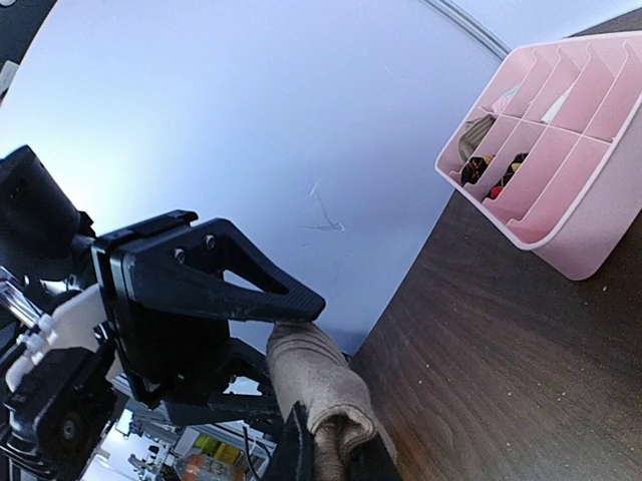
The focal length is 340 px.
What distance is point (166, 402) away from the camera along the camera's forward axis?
0.465 ft

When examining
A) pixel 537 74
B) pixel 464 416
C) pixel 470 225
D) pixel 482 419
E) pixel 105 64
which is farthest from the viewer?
pixel 105 64

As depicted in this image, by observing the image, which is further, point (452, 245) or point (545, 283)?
point (452, 245)

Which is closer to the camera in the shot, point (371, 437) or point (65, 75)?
point (371, 437)

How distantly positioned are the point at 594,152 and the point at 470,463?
30.3 cm

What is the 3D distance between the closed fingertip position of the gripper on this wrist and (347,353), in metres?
0.599

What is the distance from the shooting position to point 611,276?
0.216 meters

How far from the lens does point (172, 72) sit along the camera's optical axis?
1.752ft

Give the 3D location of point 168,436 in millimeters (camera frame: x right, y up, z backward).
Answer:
(-610, -767, -1063)

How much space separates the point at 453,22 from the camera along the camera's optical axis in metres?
0.581

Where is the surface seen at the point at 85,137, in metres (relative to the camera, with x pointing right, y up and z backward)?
(-0.468, 0.196, -0.529)

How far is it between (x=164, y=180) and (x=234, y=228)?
0.485 m

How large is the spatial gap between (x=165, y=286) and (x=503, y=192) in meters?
0.322

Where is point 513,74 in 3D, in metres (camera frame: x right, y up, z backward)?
(0.281, 0.245, -0.417)

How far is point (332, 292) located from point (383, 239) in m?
0.137

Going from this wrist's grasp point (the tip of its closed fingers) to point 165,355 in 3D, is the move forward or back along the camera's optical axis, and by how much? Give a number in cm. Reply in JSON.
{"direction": "forward", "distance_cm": 5.5}

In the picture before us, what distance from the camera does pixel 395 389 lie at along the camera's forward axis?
424 mm

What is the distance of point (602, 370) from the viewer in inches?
7.26

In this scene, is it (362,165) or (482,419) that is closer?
(482,419)

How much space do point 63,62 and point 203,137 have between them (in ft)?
1.236

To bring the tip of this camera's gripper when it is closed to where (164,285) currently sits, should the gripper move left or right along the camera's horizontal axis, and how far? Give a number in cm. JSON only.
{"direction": "left", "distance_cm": 6.4}

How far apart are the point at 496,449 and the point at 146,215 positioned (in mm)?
633

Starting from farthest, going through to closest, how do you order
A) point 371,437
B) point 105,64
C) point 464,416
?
point 105,64 → point 464,416 → point 371,437

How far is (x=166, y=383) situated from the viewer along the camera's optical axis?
0.492 ft

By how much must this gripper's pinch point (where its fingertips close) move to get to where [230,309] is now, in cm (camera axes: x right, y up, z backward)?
(-3.8, 2.8, -3.1)

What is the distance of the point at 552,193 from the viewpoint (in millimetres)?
256

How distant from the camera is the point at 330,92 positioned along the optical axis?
0.580m
